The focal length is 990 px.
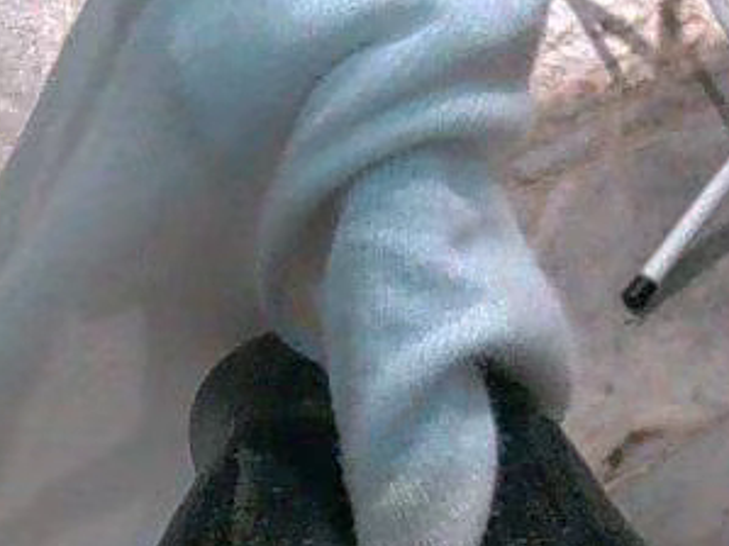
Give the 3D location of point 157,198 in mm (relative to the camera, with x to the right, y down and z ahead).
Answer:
(-19, -7, 92)

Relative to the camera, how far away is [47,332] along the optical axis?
106 millimetres

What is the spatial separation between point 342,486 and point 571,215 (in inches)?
40.11

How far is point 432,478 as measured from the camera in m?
0.061

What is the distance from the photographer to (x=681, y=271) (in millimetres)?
1089

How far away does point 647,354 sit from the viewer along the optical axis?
1033 millimetres

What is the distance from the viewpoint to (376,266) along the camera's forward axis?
0.066 metres

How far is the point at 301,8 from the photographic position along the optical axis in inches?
3.01

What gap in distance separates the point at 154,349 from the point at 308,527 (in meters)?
0.047

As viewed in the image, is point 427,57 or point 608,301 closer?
point 427,57

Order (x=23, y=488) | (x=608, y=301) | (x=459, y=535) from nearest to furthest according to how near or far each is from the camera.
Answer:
(x=459, y=535) < (x=23, y=488) < (x=608, y=301)

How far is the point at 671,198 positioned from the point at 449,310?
1.108 m

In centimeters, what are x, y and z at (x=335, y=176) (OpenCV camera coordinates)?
(-0.2, -0.7, 7.1)

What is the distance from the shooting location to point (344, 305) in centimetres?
6.7

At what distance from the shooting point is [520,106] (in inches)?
3.09

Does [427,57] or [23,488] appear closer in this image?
[427,57]

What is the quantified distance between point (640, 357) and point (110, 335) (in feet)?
3.204
